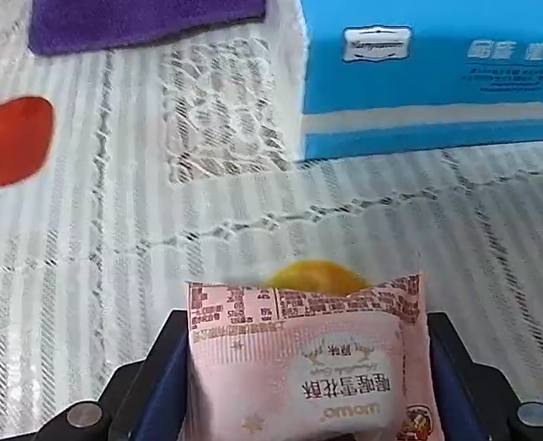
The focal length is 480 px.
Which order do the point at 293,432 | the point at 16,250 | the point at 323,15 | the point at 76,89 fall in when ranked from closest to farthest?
the point at 293,432
the point at 323,15
the point at 16,250
the point at 76,89

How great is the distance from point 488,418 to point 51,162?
0.162 meters

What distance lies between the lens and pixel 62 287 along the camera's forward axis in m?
0.136

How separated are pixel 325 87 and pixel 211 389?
0.282ft

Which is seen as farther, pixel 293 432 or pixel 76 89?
pixel 76 89

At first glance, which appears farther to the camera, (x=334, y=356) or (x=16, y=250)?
(x=16, y=250)

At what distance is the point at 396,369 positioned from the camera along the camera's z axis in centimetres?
9.8

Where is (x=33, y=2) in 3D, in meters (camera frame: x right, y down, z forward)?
(-0.119, -0.104, 0.197)

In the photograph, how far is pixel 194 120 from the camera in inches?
6.91

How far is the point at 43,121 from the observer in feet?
0.580

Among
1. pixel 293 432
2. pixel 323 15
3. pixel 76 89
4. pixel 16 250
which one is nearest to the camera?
pixel 293 432

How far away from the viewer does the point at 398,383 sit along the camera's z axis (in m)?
0.096

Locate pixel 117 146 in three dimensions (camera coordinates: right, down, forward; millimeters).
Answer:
(-57, -27, 169)

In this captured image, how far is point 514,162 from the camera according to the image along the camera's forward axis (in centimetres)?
16.3

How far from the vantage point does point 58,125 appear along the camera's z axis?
0.176m

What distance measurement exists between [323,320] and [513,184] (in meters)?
0.099

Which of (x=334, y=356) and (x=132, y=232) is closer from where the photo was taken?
(x=334, y=356)

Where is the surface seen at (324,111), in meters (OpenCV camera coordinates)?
(0.016, -0.032, 0.140)

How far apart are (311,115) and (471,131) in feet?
0.201

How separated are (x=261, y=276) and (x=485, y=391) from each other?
7.5 centimetres

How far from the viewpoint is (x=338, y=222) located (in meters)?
0.149

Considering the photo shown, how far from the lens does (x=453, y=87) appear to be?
0.137 meters

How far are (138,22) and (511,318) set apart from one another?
18.6 centimetres
